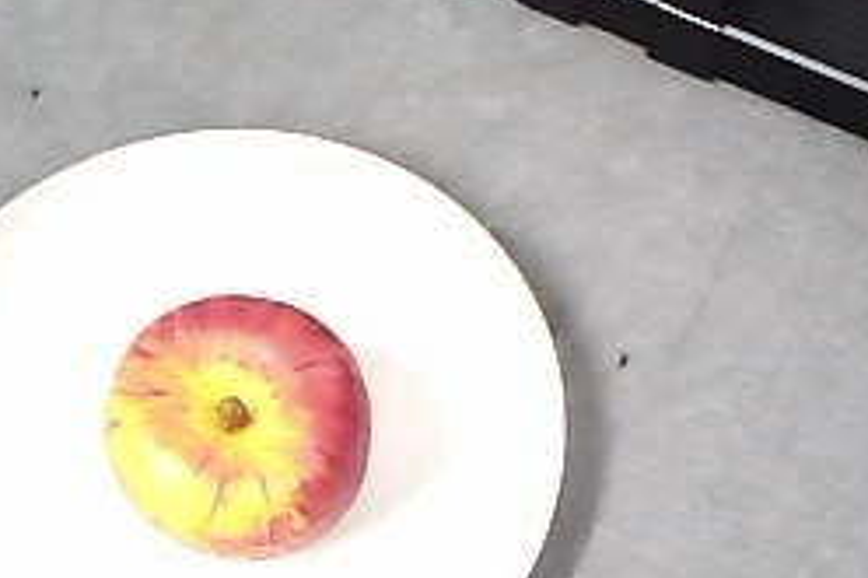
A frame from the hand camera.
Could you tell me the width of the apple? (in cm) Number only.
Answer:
6.7
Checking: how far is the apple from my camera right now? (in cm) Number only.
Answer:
41.4
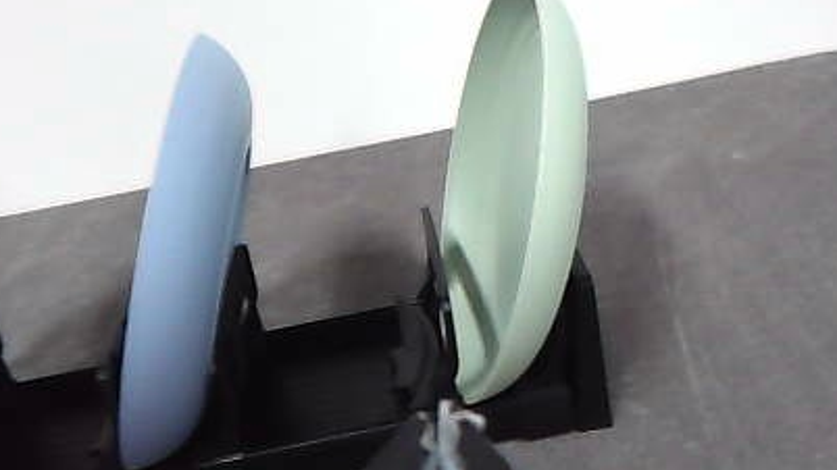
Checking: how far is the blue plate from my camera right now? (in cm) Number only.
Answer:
34.6
